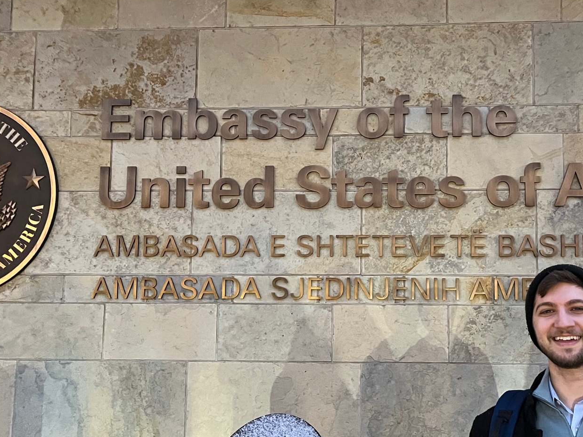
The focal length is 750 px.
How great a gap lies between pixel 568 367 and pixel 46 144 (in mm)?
3663

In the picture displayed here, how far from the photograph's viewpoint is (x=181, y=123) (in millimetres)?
4738

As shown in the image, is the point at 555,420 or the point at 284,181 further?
the point at 284,181

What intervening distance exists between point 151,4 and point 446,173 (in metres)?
2.18

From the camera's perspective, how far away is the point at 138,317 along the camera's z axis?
456 cm

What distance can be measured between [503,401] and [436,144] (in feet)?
7.82

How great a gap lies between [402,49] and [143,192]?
1829 millimetres

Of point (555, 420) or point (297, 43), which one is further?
point (297, 43)

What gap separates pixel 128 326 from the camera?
4.56 metres

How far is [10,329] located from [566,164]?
3.51 m

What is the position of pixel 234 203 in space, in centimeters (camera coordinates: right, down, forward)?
(-34, -9, 460)

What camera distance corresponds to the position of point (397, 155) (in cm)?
453

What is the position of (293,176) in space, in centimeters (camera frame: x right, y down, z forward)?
(2, -26, 460)

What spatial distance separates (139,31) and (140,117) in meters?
0.57

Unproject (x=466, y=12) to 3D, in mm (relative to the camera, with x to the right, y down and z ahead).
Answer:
(1089, -1278, 4635)

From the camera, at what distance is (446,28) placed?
463 cm

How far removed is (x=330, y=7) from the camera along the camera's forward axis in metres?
4.76

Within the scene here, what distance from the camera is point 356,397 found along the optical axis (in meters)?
4.32

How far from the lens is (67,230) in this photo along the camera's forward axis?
472 cm

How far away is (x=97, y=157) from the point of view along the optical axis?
189 inches
